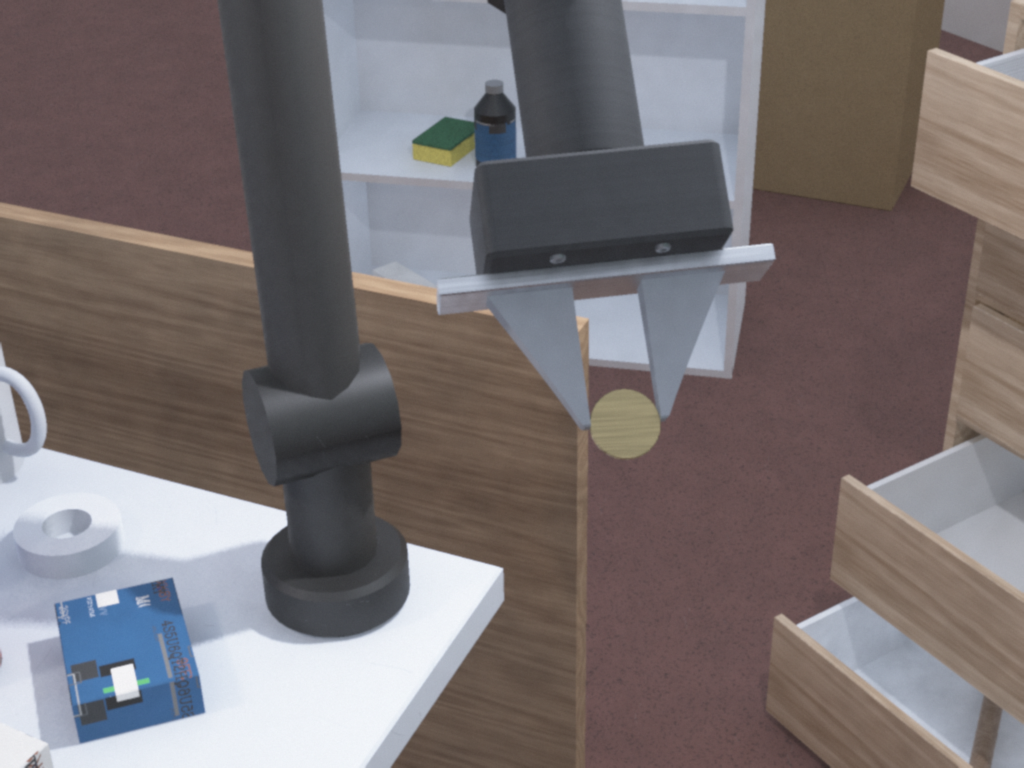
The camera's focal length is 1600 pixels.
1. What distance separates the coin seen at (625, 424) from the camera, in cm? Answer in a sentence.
The range from the camera to the coin seen at (625, 424) is 51.6 centimetres.
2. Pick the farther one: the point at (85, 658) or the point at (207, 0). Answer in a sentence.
Out of the point at (85, 658) and the point at (207, 0), the one further from the camera is the point at (207, 0).
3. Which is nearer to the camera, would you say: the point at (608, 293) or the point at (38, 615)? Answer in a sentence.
Checking the point at (608, 293) against the point at (38, 615), the one with less depth is the point at (608, 293).
